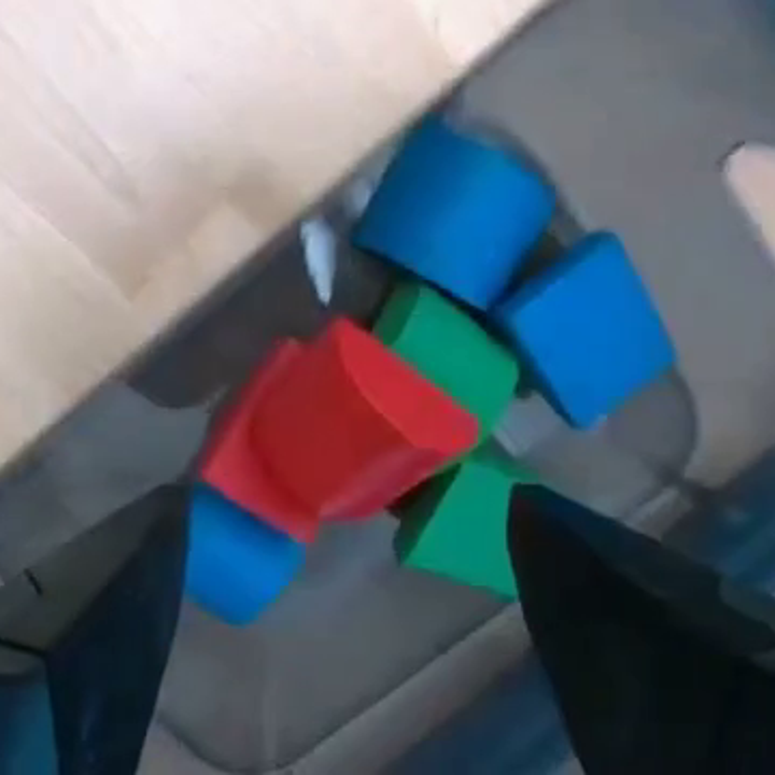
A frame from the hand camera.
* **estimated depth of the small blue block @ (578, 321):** 0.156 metres
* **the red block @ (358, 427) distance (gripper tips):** 0.024 metres
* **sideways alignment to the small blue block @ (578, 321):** right: 0.055 metres
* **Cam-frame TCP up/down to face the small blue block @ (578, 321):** up
